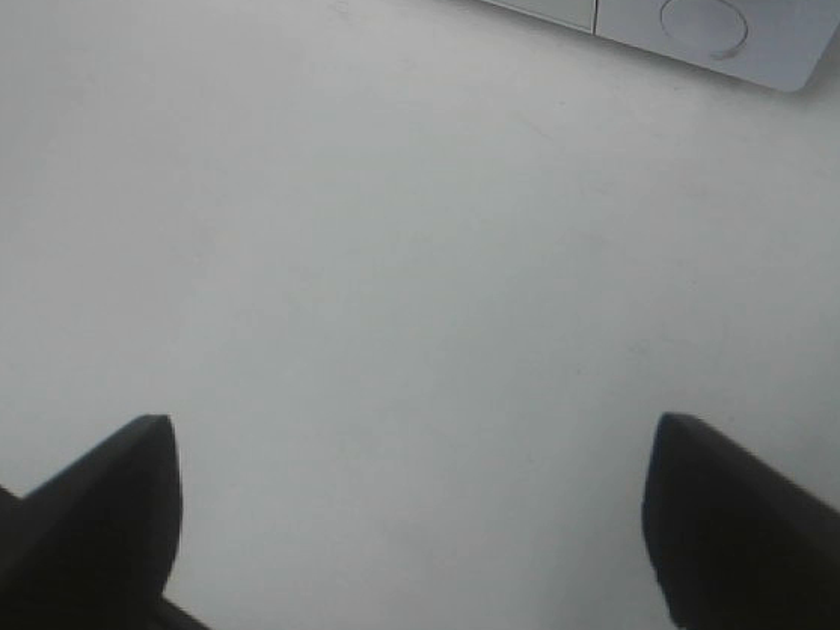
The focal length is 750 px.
- gripper-frame offset to the microwave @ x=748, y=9? Don't use digits.
- fourteen centimetres right, six centimetres up, twenty-one centimetres forward
